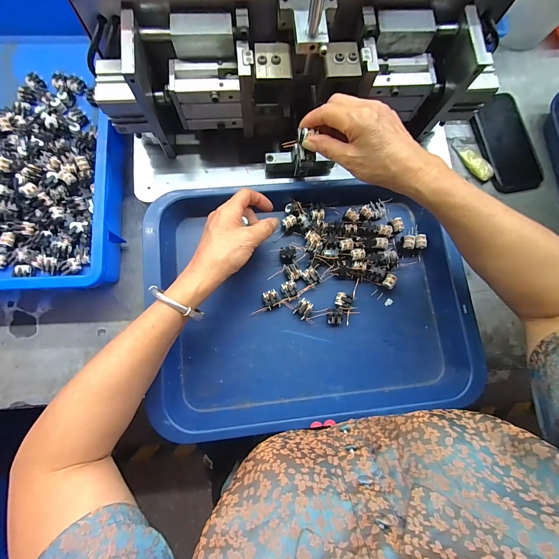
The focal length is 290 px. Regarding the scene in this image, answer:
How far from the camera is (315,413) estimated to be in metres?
0.333

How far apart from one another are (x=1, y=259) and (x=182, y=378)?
293 mm

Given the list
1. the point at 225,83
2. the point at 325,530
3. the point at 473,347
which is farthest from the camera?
the point at 473,347

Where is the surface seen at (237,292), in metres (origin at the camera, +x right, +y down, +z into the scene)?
(-0.053, 0.017, 0.365)

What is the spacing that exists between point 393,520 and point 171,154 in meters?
0.439

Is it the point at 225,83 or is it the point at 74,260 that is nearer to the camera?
the point at 225,83

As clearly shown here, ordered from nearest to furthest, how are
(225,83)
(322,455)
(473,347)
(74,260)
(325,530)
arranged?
(325,530) → (322,455) → (225,83) → (473,347) → (74,260)

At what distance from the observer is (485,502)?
0.592 ft

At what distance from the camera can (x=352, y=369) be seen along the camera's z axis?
1.192 ft

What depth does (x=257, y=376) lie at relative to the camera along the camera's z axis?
1.173ft

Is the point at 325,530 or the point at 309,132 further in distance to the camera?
the point at 309,132

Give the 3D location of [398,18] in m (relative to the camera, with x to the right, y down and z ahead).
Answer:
(0.121, -0.266, 0.289)

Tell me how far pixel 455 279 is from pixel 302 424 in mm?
255

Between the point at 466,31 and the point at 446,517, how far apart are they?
43.2 cm

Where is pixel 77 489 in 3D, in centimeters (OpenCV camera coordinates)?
(-15.1, 15.7, 21.5)

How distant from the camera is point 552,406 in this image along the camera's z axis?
0.743ft

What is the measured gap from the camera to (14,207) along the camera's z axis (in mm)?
375

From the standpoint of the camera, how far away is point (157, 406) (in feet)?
1.017

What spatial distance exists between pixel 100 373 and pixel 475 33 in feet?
1.607

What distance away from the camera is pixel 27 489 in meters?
0.220

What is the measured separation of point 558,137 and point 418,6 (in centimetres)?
33.2

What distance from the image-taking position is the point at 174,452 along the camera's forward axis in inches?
42.93

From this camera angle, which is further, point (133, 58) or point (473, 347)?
point (473, 347)
